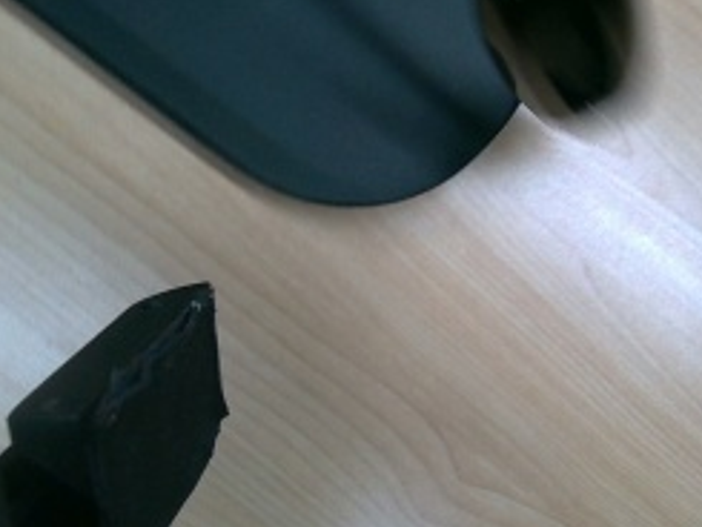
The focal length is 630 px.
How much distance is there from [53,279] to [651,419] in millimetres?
275

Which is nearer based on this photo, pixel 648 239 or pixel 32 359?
pixel 648 239

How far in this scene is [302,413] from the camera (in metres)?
0.282

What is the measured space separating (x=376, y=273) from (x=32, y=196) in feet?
0.505

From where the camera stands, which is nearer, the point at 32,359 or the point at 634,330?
the point at 634,330

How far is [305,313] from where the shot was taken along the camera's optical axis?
0.279 metres

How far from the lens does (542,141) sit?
266mm

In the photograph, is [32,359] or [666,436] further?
[32,359]

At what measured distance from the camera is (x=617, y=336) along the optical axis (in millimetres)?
268

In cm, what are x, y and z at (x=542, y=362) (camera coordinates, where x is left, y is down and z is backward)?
(-8.6, 4.4, -27.1)

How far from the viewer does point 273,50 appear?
0.273m

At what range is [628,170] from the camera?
10.36 inches

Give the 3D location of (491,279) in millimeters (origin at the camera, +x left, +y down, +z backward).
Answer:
(-62, 7, -271)

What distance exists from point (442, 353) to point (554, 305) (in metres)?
0.054

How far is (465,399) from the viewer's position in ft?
0.902

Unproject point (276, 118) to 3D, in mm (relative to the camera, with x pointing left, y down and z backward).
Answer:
(31, -62, -274)

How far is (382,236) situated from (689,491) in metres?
0.183

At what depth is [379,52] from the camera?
0.268 meters

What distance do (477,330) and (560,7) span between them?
136mm

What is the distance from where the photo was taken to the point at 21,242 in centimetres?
28.8

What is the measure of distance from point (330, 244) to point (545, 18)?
126mm
